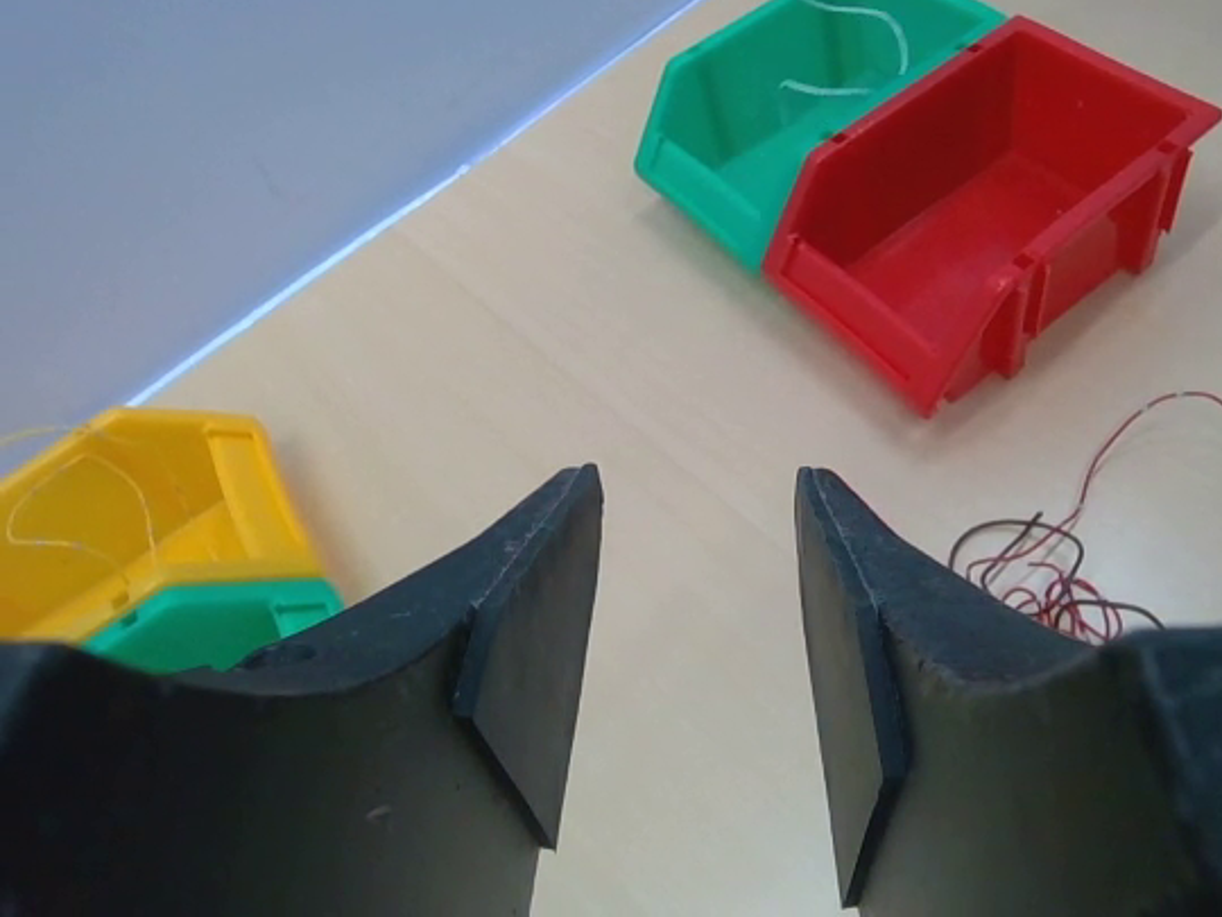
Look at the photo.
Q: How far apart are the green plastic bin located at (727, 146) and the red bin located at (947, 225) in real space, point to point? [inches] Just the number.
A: 5.6
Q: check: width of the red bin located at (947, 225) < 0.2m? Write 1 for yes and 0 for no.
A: 1
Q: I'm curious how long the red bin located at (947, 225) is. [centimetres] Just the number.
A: 18.3
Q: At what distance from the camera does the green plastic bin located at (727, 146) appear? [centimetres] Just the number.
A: 52.9
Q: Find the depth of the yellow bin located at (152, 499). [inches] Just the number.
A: 17.1
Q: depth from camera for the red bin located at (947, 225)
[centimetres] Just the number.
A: 47.2
